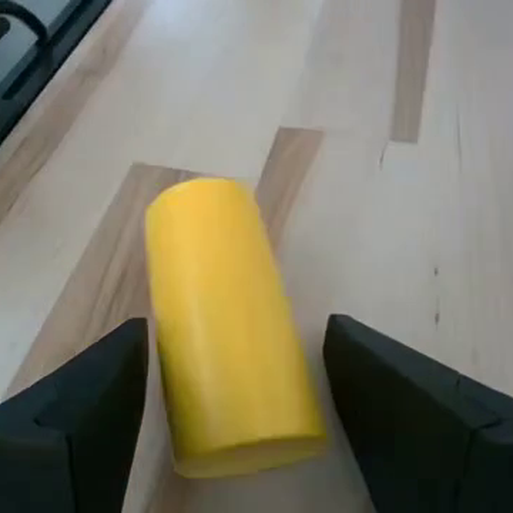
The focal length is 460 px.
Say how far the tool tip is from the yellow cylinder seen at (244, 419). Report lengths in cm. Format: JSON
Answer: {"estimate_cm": 3.3}
